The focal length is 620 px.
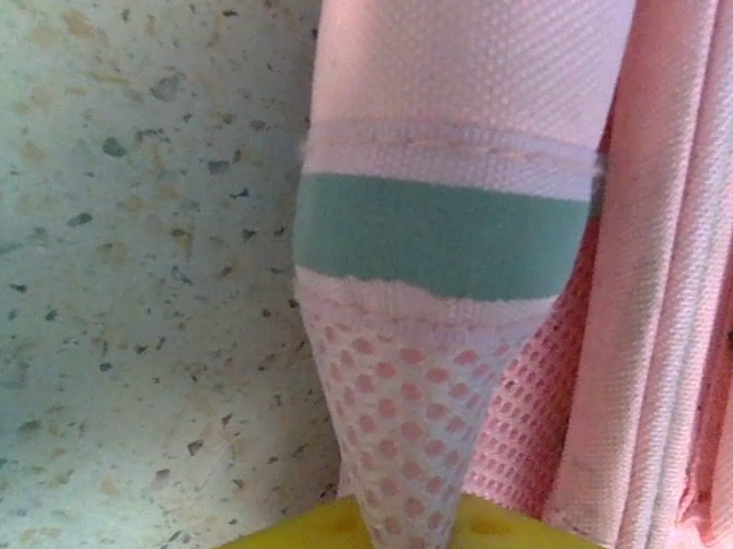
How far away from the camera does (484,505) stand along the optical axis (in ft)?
0.27

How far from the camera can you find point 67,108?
8.5 cm

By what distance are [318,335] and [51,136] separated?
49 mm

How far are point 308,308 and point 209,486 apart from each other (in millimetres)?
63

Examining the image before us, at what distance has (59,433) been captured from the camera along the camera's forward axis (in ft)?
0.31

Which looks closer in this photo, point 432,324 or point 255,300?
point 432,324

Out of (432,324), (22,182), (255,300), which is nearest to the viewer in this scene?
(432,324)

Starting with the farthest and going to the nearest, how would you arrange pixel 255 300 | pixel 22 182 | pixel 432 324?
pixel 255 300 > pixel 22 182 > pixel 432 324

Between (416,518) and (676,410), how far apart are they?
1.98 inches

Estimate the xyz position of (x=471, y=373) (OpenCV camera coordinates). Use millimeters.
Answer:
(10, 10, 60)

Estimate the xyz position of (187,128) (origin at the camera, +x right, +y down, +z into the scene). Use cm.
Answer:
(-2.7, -2.2, 9.6)

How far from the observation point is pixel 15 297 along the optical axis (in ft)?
0.28

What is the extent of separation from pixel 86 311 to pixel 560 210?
0.227 feet

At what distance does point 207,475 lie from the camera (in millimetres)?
111

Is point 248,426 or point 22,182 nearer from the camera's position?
point 22,182

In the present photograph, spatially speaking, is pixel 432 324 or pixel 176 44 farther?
pixel 176 44

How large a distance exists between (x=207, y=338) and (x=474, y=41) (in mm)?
70

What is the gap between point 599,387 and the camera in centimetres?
9.1

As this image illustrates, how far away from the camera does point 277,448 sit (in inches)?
4.73

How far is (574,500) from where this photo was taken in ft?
0.32

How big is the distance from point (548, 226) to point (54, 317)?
0.07 meters

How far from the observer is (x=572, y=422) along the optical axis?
0.10 meters

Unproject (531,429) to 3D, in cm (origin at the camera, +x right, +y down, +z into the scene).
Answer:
(2.8, 2.6, 10.1)
